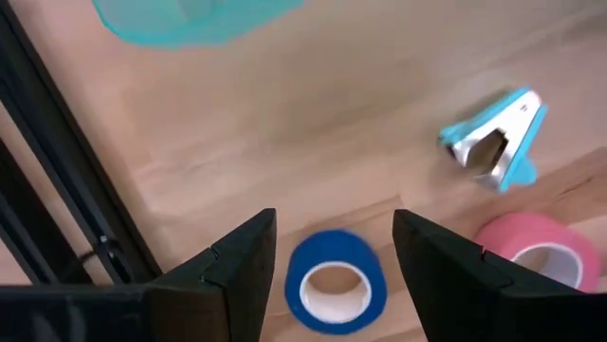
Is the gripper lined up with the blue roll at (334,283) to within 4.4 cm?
No

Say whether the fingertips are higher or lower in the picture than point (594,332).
Higher

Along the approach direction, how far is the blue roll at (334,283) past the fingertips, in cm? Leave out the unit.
7.9

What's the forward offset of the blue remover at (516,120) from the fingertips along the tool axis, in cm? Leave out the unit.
6.8

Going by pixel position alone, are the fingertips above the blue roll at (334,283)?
Yes

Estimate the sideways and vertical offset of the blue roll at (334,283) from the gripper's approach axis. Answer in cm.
right 1.0, down 9.0

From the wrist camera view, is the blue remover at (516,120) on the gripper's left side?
No

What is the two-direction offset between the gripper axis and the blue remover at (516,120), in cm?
right 10.3, up 2.6

